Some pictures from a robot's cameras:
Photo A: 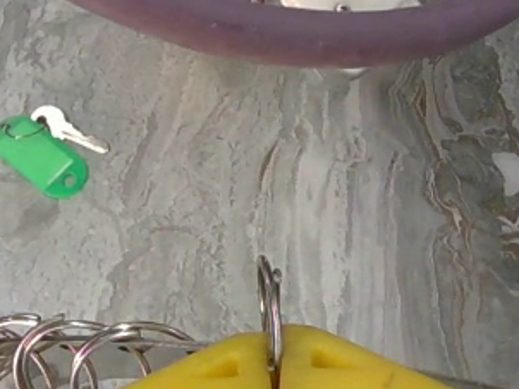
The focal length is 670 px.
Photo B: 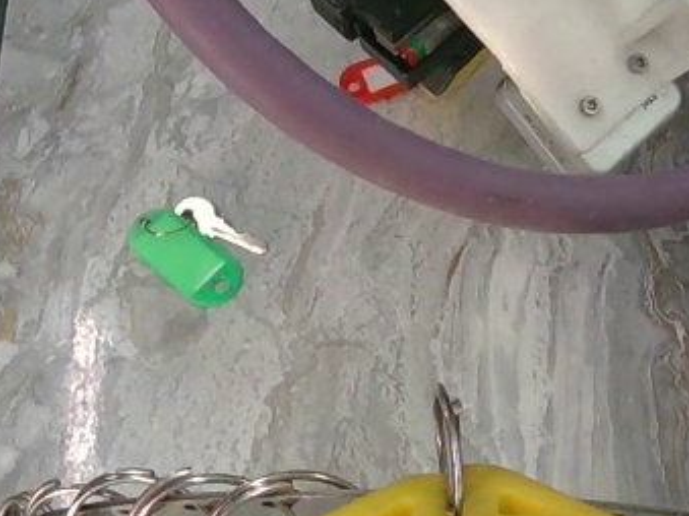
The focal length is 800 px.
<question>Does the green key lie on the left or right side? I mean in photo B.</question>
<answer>Left</answer>
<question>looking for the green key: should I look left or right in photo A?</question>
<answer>Left</answer>
